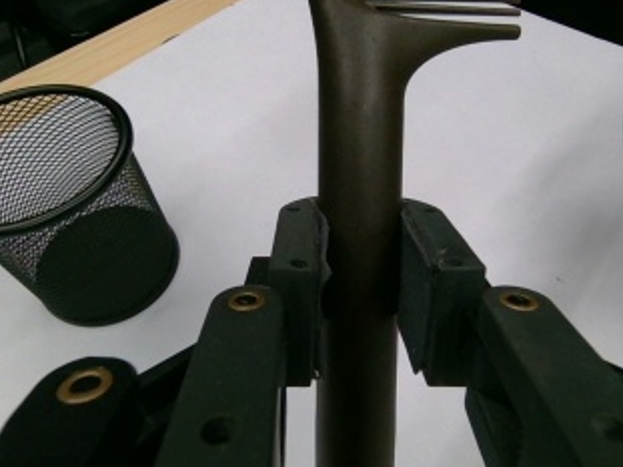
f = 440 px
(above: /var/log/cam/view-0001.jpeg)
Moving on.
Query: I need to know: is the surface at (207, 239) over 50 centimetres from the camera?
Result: no
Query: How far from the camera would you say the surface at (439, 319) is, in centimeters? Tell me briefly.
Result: It's 7.8 centimetres away.
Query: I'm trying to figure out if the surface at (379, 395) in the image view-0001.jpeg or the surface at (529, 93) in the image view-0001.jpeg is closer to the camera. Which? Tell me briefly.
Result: the surface at (379, 395) in the image view-0001.jpeg
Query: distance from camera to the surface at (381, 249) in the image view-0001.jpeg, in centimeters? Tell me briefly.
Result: Depth: 8.5 centimetres.
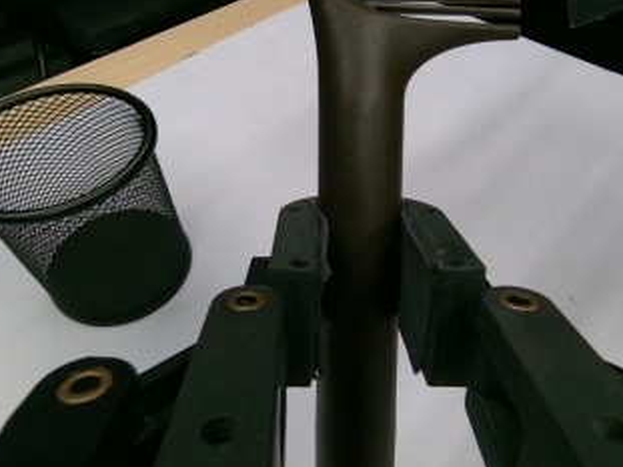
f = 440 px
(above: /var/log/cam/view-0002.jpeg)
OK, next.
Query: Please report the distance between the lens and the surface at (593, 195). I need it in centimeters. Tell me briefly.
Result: Estimated at 31.3 centimetres.
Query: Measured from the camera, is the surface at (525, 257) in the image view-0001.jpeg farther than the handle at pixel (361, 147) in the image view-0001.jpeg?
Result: yes
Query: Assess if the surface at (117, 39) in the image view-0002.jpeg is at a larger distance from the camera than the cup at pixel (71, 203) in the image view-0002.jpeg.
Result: yes
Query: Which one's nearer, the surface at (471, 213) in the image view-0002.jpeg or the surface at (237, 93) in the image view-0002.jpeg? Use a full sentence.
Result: It looks like the surface at (471, 213) in the image view-0002.jpeg is nearer.
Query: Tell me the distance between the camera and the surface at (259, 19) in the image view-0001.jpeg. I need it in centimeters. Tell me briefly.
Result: Somewhere near 42.7 centimetres.
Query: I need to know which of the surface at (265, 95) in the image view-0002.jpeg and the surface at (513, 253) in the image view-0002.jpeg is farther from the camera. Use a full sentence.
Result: The surface at (265, 95) in the image view-0002.jpeg is further away.
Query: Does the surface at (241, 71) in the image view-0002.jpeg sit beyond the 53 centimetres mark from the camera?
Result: no
